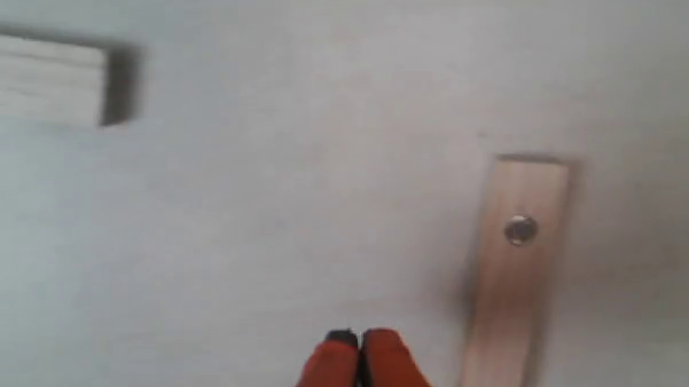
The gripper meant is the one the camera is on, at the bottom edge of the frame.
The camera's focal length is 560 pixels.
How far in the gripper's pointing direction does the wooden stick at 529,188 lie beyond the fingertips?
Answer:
I'd say 4.4 cm.
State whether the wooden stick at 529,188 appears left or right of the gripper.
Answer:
Should be right.
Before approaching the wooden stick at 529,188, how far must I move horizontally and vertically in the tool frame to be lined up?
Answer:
Go 4.5 cm right and 2.7 cm up.
